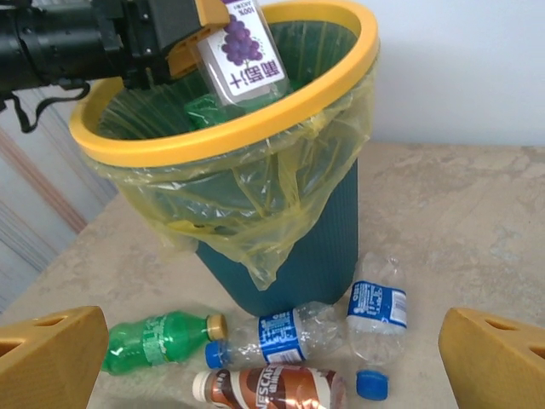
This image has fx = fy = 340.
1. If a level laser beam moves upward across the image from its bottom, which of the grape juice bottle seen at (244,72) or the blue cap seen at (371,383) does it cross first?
The blue cap
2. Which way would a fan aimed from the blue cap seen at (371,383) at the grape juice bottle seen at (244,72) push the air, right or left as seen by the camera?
Left
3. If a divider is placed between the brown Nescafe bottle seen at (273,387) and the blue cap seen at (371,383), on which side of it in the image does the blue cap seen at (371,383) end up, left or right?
Right
